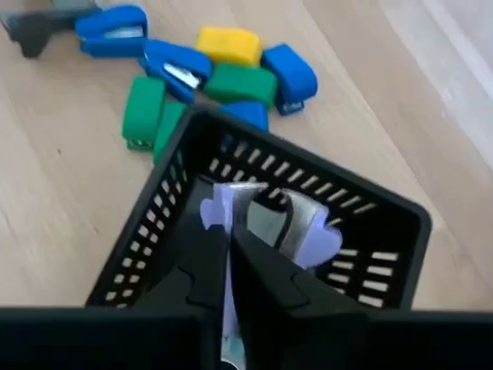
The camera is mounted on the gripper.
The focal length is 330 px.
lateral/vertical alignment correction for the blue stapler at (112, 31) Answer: Left: 59 mm and up: 71 mm
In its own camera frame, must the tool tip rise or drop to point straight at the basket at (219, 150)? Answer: Up
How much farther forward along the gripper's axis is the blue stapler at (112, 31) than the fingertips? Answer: 105 mm
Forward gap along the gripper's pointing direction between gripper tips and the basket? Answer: 58 mm
